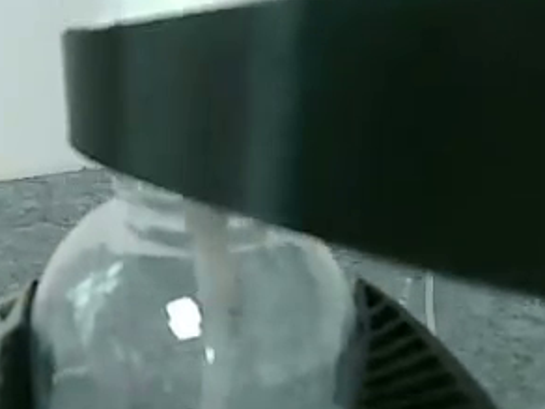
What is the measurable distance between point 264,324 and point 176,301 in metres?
0.01

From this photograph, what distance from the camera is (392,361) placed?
105mm

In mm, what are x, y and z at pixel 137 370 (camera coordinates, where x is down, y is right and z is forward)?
(21, -17, 109)

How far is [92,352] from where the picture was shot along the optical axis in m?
0.11

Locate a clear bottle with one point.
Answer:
(181, 363)

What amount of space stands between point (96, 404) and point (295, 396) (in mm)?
26

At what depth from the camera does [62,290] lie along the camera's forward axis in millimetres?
115

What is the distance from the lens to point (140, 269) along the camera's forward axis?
0.11 metres

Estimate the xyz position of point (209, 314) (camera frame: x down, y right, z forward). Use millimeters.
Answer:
(14, -8, 107)

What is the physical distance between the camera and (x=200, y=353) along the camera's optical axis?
107 millimetres

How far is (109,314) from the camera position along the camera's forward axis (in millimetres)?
110

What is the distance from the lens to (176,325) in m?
0.11

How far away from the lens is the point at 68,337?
11.2 centimetres
